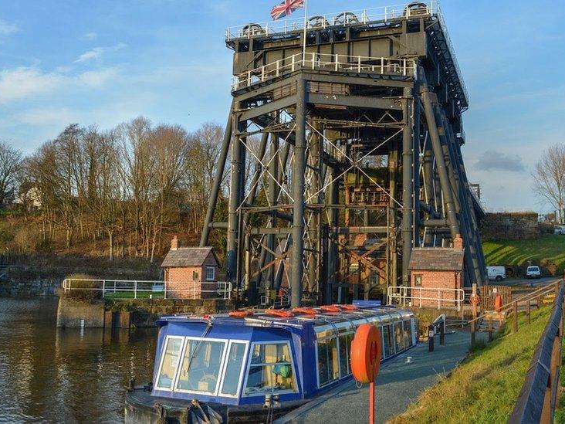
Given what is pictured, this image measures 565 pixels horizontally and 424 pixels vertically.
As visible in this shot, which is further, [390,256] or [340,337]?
[390,256]

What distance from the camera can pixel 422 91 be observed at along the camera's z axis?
3341 centimetres

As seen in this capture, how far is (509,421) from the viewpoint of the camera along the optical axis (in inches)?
108

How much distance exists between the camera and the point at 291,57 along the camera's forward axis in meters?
35.0

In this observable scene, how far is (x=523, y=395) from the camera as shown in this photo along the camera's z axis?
316cm

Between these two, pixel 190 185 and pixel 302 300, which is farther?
pixel 190 185

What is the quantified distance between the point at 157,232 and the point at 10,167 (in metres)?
24.2

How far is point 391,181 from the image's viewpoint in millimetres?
40206

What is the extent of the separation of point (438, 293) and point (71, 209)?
5264 centimetres

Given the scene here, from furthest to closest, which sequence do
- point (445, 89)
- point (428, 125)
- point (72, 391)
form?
point (445, 89)
point (428, 125)
point (72, 391)

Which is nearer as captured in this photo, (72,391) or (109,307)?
(72,391)

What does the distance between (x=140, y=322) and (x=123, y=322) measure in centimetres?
88

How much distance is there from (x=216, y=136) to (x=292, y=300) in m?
49.0

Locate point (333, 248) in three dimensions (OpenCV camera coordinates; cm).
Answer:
(318, 227, 3775)

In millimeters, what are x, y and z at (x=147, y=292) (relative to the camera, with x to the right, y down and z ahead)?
(-9365, 5565, 42487)

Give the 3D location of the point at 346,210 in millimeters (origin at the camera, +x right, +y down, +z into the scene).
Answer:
(5333, -132, 50276)

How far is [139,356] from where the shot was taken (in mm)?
25606

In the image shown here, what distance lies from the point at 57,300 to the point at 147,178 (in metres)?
18.7

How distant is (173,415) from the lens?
37.8 ft

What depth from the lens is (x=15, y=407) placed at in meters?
17.0

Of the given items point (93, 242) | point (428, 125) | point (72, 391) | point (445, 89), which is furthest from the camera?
point (93, 242)

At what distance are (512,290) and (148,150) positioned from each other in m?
43.8

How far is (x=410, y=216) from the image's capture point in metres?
31.4
